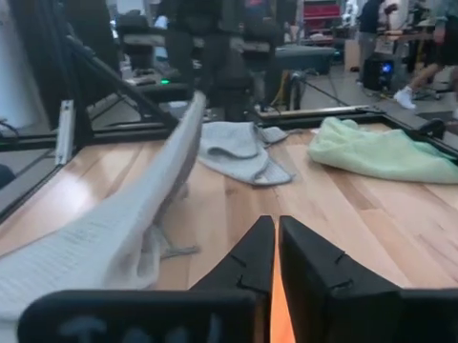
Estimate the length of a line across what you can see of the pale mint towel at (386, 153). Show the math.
True span: about 24.4 cm
Opposite edges: (314, 139), (456, 167)
Span in the image = sqrt((456 - 314)^2 + (167 - 139)^2) = 145 px
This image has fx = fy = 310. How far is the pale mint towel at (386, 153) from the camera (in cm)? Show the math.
Depth = focal length * true span / span in the image = 310 * 24.4 / 145 = 52.2 cm
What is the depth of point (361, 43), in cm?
460.8
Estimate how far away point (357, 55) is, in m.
4.727
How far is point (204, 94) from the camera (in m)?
0.342
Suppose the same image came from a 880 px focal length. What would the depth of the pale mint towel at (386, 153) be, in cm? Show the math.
Depth = focal length * true span / span in the image = 880 * 24.4 / 145 = 148.1 cm
